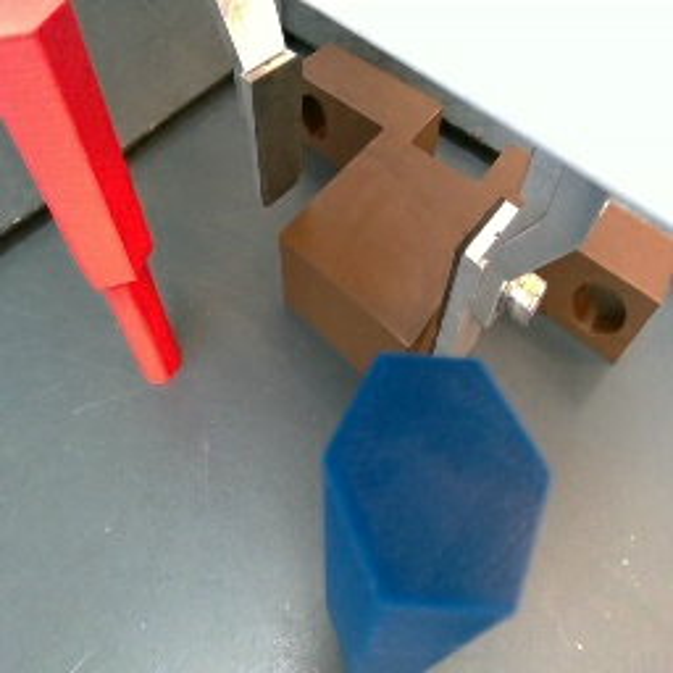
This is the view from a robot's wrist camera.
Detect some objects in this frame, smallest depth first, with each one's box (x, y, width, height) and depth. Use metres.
- blue hexagonal peg: [323, 355, 226, 318], 0.039 m
- red plastic peg: [0, 0, 181, 384], 0.089 m
- brown block with holes: [281, 47, 247, 324], 0.150 m
- brown block with holes: [539, 202, 134, 161], 0.170 m

